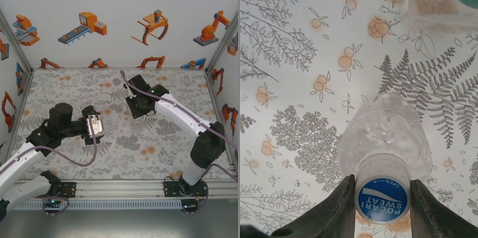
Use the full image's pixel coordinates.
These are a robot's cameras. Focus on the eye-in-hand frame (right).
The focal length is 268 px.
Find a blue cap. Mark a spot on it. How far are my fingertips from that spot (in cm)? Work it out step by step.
Where the fingertips would meet: pixel (384, 182), depth ≈ 14.9 cm
Blue cap: pixel (383, 200), depth ≈ 10.6 cm
Forward = object depth − fingertip depth = 10.6 − 14.9 = -4.3 cm
Right of the fingertips ≈ 0.0 cm
Down from the fingertips ≈ 0.2 cm
Total distance = √(forward² + right² + down²) = √((-4.3)² + 0.0² + 0.2²) = 4.3 cm
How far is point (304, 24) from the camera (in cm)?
24.9
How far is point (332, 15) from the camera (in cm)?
24.6
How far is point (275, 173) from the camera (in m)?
0.309
